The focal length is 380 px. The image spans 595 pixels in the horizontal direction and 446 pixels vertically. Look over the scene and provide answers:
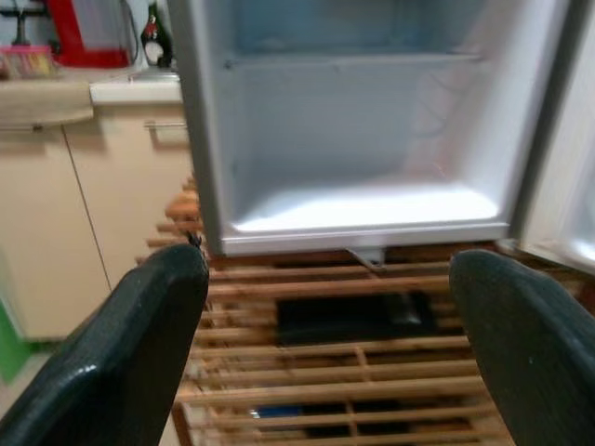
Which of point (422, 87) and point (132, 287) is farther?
point (422, 87)

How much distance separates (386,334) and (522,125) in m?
0.34

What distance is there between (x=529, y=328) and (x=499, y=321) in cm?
1.0

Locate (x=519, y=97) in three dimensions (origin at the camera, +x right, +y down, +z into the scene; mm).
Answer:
(246, -143, 429)

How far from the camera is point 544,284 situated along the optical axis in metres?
0.07

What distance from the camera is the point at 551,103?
1.295ft

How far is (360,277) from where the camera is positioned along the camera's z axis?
46.3cm

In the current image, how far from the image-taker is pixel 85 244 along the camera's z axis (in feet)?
2.99

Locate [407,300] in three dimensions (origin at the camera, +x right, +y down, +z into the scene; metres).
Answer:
(0.168, 0.125, 0.607)

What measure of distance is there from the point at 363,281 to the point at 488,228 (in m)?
0.18

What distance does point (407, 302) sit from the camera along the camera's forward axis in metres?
0.60

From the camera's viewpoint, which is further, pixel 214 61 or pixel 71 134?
pixel 71 134

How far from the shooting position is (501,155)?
0.47m

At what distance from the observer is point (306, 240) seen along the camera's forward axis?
0.47 meters

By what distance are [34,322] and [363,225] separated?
0.99m

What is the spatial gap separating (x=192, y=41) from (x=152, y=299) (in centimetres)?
36.1

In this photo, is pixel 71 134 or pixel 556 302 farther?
pixel 71 134

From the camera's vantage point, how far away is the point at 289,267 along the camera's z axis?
487 millimetres

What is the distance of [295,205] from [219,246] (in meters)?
0.12

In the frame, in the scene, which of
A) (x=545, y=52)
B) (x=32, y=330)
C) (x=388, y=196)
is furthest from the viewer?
(x=32, y=330)

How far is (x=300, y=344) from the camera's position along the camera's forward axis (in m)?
0.58

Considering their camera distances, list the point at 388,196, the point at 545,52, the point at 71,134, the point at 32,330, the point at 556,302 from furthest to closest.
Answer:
the point at 32,330, the point at 71,134, the point at 388,196, the point at 545,52, the point at 556,302

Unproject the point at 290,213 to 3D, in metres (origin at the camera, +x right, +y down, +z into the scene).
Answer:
(-0.016, -0.012, 0.502)
